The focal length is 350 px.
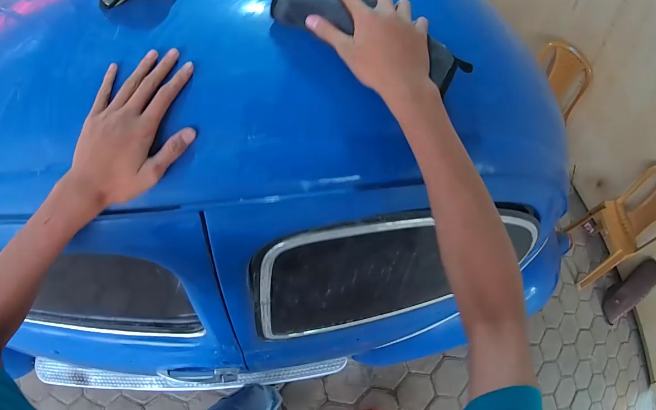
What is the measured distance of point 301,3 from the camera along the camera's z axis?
1.081ft

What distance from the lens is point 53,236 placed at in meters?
0.238

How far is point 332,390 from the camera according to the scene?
1.371 meters

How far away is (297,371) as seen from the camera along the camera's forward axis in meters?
1.201

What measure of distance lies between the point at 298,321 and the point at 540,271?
0.972 metres

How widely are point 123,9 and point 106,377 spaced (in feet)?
4.291

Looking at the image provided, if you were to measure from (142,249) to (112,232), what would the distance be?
0.040 meters

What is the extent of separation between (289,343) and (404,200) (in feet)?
1.329

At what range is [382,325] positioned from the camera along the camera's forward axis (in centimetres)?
73.6

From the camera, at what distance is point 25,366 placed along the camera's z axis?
973 mm

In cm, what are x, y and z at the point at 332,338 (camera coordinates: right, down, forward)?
(1.7, 28.6, 70.0)

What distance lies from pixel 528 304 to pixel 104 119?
4.530ft

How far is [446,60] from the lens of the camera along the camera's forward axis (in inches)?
14.30

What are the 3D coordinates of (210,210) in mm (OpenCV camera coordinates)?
(-119, 6, 338)

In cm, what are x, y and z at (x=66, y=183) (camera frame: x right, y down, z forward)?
(-23.7, -1.4, 24.9)

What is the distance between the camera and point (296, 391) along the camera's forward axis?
52.98 inches

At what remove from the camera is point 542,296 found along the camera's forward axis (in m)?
1.140
